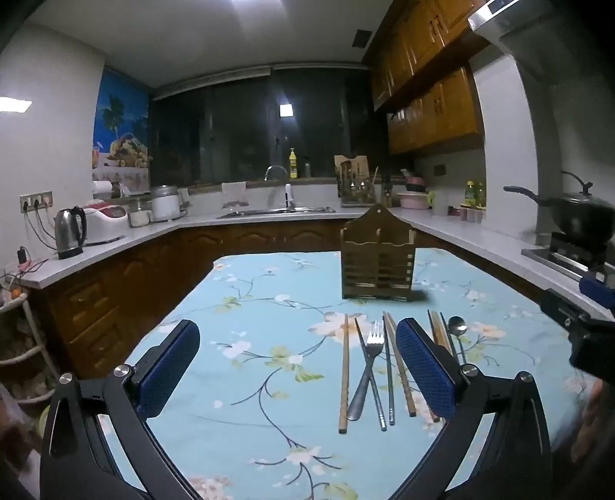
How far away from the viewer does pixel (289, 380) sit?
(A) 25.6 cm
(B) 43.3 cm
(C) 15.1 cm
(D) 8.9 cm
Answer:
A
Compute the depth of the kitchen counter near (115, 246) in camera coordinates.
(A) 145.8 cm
(B) 89.3 cm
Answer:
B
Which is nearer to the camera, would you say: the fork near (371, 362) or the wooden slatted utensil holder near (378, 262)?
(A) the fork
(B) the wooden slatted utensil holder
Answer:
A
What's the camera depth reading for pixel (242, 133)?
(A) 1507.7 cm
(B) 394.3 cm
(C) 201.6 cm
(D) 771.0 cm
Answer:
C
Could you estimate how far the blue floral tablecloth near (246, 308) is from the camera?
(A) 29.3 cm
(B) 44.4 cm
Answer:
B
Estimate the camera's range to pixel (378, 100).
(A) 109.1 cm
(B) 167.7 cm
Answer:
B
How far away from the viewer does pixel (293, 204) sit?
(A) 405.6 cm
(B) 189.6 cm
(C) 867.9 cm
(D) 1856.8 cm
Answer:
B
